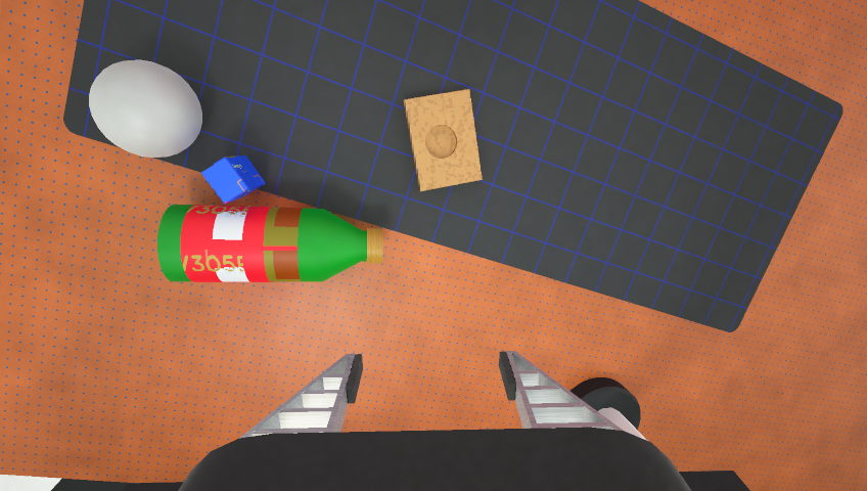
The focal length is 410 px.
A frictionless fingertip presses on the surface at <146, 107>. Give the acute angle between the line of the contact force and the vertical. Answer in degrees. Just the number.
23
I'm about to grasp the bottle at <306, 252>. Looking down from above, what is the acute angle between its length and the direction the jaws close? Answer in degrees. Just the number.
4
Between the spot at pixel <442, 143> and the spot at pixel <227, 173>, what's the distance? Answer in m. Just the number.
0.176
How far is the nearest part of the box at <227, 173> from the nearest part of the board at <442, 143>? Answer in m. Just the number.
0.130
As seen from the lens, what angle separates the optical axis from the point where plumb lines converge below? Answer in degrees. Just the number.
16
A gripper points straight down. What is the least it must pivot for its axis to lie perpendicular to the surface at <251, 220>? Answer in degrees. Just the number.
50
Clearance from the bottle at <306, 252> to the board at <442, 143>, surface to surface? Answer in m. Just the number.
0.049
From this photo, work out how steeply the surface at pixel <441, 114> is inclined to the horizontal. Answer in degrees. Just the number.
0
